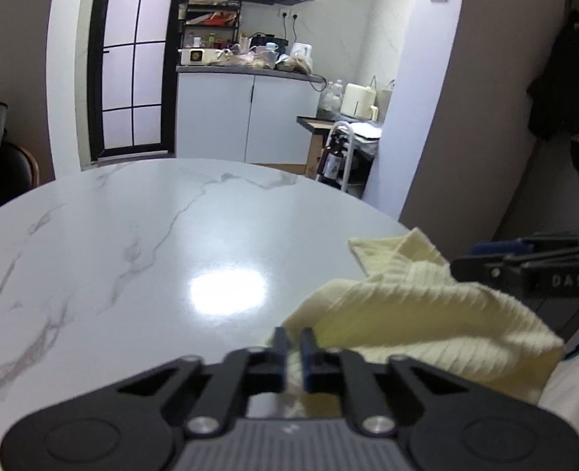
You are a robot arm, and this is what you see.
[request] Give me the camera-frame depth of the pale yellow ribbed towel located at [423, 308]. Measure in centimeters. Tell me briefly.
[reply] About 16.2 cm.
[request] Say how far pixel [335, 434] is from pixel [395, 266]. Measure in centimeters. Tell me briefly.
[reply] Around 19.3 cm, point to point.
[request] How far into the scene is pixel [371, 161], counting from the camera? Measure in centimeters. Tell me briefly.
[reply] Looks like 125.2 cm.
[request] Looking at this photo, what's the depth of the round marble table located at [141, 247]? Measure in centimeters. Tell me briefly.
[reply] Approximately 22.3 cm.
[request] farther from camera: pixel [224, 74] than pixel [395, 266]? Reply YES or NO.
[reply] YES.
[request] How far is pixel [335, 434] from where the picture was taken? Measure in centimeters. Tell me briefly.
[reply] Roughly 5.2 cm from the viewpoint.
